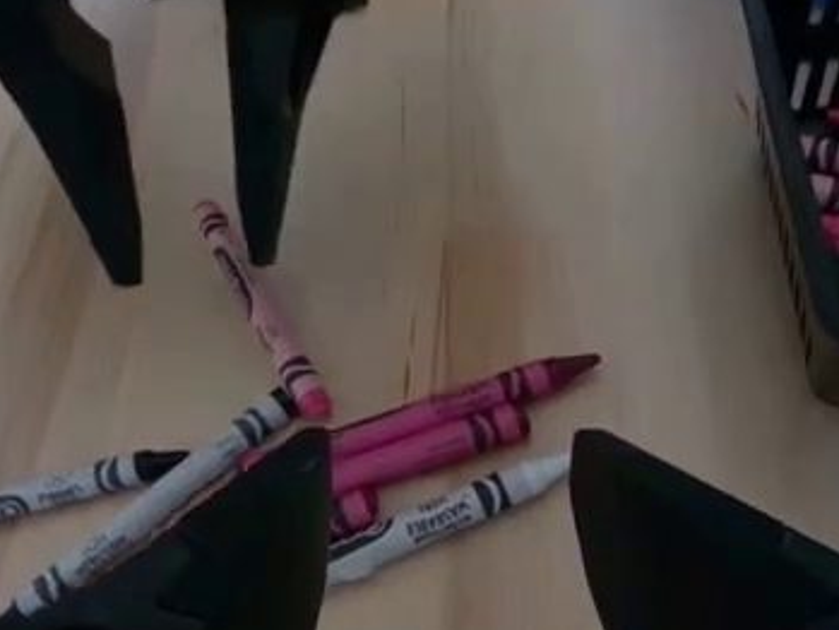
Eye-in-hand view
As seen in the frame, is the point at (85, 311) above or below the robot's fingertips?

Above

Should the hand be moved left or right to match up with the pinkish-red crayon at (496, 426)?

Right

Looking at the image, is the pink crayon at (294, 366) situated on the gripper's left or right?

Left

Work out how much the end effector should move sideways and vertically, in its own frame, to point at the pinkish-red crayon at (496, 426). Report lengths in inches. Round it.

1 inch to the right / 1 inch down

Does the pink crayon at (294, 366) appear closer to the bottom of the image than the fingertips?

No

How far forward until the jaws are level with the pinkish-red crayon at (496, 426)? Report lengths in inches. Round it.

3 inches

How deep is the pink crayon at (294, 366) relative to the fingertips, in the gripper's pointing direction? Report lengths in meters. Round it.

0.09 meters

